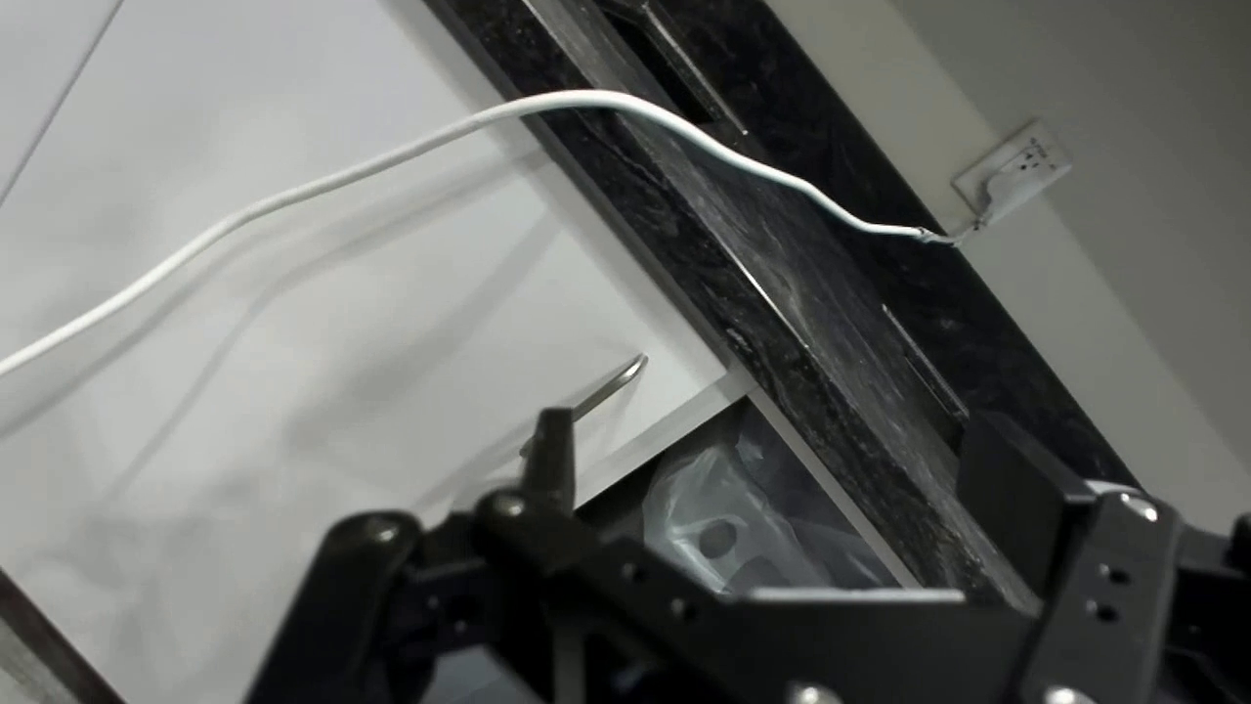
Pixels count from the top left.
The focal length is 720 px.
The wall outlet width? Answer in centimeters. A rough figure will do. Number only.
8
